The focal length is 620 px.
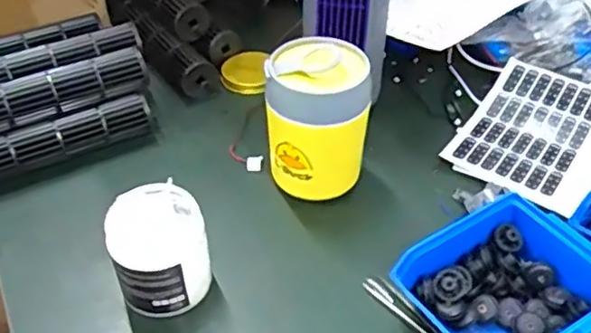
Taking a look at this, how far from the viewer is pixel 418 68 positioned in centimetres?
76.4

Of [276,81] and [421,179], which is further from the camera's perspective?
[421,179]

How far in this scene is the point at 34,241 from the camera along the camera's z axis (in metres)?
0.58

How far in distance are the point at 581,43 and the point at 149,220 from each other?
53.4cm

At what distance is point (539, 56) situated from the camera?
738mm

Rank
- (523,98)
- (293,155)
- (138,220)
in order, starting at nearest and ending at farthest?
(138,220) < (293,155) < (523,98)

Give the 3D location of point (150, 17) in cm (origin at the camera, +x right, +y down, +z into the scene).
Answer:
(-17.7, -18.1, 75.5)

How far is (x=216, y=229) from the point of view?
57.6 centimetres

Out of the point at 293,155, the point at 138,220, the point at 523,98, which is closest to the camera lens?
the point at 138,220

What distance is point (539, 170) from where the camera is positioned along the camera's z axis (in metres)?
0.62

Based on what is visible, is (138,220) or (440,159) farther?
(440,159)

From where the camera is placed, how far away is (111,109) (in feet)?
2.12

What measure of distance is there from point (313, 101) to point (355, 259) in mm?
141

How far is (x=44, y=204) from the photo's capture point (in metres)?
0.60

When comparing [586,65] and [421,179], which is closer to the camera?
[421,179]

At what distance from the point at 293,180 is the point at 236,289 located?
11.7cm

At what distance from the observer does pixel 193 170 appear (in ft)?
2.08

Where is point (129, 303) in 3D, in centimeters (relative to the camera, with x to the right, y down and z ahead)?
(-13.4, 11.1, 50.3)

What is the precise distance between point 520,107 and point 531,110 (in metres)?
0.01

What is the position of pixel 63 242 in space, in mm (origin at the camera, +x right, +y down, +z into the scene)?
(-214, 71, 574)

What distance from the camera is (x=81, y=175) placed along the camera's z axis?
622 mm

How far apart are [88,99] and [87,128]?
0.097ft

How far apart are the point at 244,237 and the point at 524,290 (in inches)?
9.57
